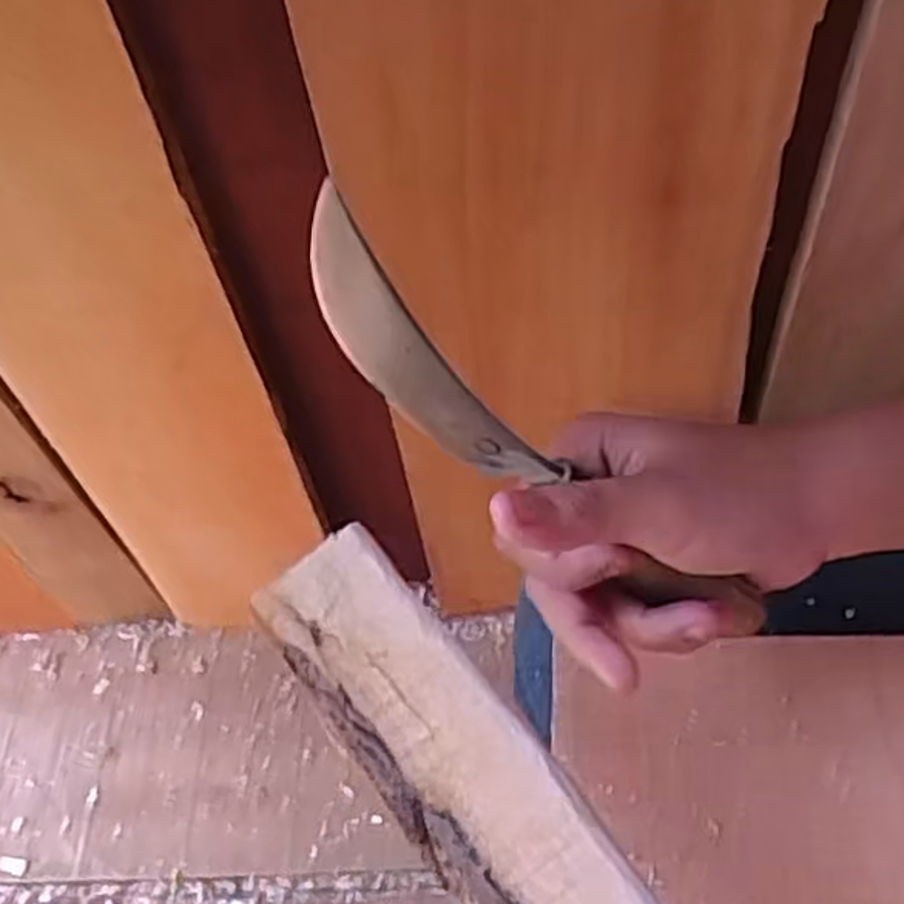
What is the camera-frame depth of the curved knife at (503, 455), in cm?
27.7
